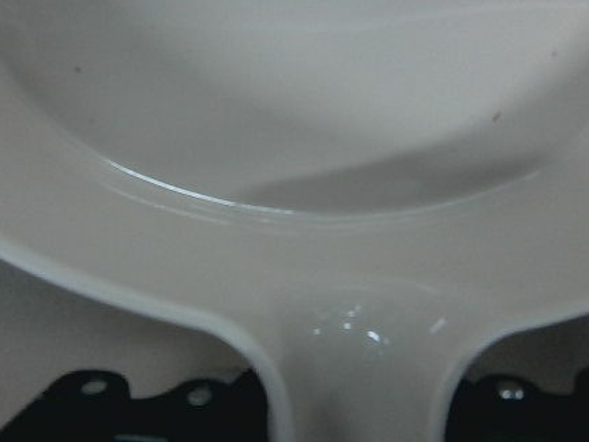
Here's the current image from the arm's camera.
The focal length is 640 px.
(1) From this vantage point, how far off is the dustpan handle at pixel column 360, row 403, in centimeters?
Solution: 12.8 centimeters.
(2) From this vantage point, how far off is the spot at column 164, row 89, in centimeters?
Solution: 17.3 centimeters.
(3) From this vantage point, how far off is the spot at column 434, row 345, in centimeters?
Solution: 13.4 centimeters.
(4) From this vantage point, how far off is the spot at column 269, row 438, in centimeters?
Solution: 11.9 centimeters.
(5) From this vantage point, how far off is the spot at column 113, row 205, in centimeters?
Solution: 16.4 centimeters.
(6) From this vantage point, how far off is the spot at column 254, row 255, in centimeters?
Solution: 16.2 centimeters.
